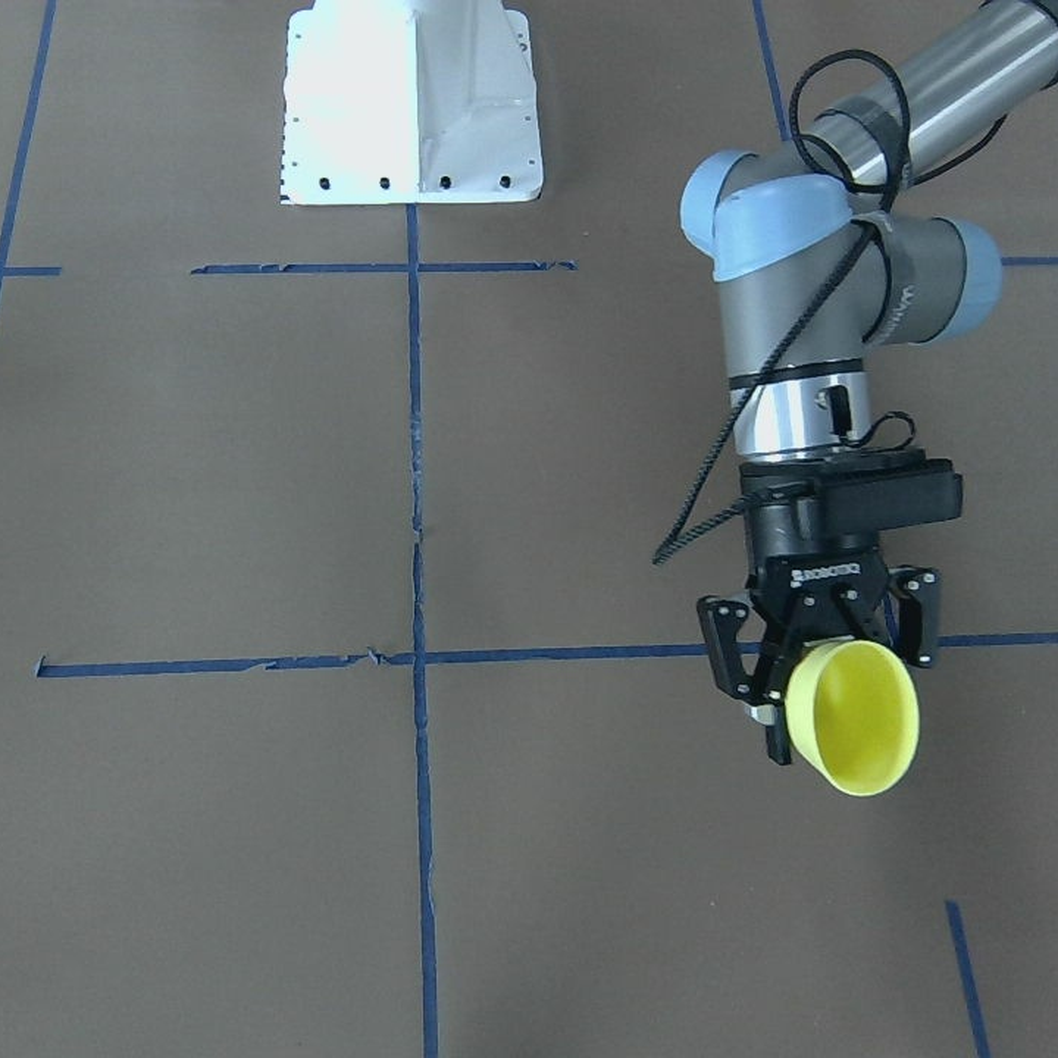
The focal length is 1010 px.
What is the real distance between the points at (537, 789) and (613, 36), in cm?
83.5
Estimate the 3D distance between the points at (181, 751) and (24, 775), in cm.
11.9
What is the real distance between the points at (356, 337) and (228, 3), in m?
0.47
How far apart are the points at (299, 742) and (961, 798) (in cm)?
52.9
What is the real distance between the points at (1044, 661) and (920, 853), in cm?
20.4
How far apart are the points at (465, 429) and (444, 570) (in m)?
0.14
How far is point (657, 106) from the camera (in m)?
1.10
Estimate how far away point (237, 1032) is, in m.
0.72
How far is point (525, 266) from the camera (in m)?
1.00
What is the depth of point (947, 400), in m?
0.96
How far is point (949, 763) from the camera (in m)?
0.82
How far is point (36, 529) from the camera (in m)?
0.86
